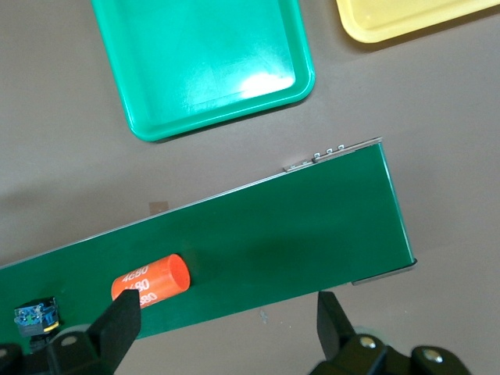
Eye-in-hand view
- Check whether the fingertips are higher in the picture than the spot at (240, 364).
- yes
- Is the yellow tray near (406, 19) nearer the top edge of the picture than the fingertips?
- yes
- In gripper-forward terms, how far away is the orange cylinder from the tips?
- approx. 183 mm
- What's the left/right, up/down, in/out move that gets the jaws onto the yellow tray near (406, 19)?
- right 201 mm, up 240 mm, forward 228 mm
